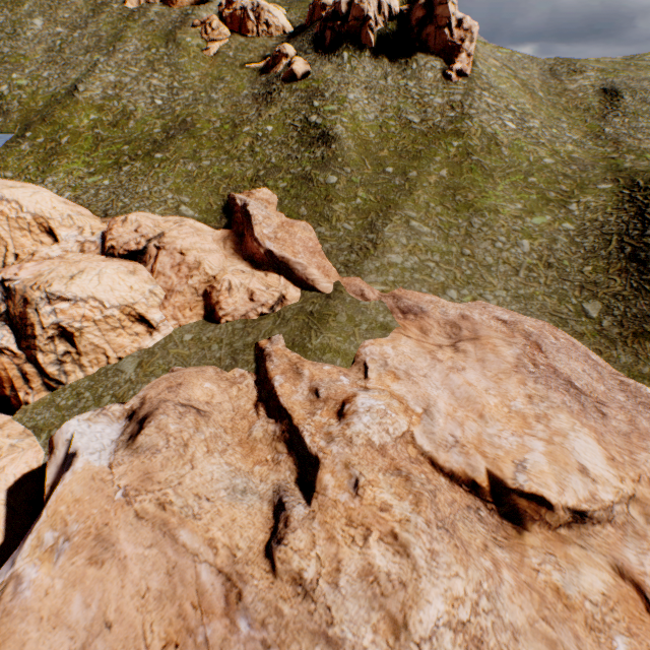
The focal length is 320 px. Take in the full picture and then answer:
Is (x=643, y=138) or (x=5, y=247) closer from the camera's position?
(x=5, y=247)

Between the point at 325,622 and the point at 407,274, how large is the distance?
22.7 meters

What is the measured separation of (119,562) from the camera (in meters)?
13.0

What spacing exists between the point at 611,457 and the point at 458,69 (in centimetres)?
4989

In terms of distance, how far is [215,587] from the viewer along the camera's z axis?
40.8 ft

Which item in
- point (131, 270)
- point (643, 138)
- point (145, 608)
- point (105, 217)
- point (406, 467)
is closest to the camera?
point (145, 608)

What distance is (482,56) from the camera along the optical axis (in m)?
48.9

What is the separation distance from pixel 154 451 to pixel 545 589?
18073 mm

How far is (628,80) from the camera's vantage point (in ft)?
164

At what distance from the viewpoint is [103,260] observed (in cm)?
2927

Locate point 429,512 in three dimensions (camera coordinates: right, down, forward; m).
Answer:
(4.39, 7.91, 13.72)

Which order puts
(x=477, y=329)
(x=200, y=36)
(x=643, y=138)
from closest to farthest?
(x=477, y=329)
(x=643, y=138)
(x=200, y=36)

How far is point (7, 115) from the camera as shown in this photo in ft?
157

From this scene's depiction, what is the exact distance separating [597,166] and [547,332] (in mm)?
26192

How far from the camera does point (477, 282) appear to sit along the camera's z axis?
88.4 feet

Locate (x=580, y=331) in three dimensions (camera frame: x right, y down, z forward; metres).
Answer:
(18.87, 0.49, 24.02)

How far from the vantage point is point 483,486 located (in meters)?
16.1

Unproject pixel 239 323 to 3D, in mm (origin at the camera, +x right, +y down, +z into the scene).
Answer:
(-7072, -126, 26781)

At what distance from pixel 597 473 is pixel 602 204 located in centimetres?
2569

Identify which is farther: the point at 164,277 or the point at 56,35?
the point at 56,35

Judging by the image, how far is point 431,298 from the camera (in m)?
25.7

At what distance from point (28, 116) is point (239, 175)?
3610cm

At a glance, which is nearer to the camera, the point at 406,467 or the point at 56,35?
the point at 406,467
